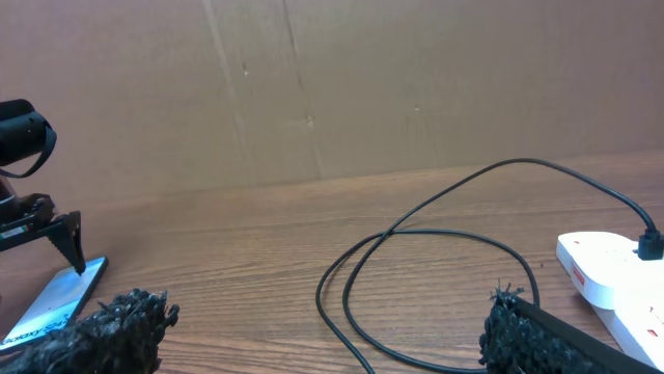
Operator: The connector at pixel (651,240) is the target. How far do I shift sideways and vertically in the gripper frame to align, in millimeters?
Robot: right: 240 millimeters, down: 70 millimeters
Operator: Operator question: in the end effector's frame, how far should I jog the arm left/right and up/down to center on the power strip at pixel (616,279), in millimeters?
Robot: right: 221 millimeters, down: 101 millimeters
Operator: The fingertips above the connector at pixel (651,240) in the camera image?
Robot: nope
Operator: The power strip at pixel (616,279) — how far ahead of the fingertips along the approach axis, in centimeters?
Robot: roughly 13.3 centimeters
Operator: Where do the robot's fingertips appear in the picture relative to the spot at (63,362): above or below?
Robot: above
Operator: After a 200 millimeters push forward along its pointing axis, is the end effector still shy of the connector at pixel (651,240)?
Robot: nope
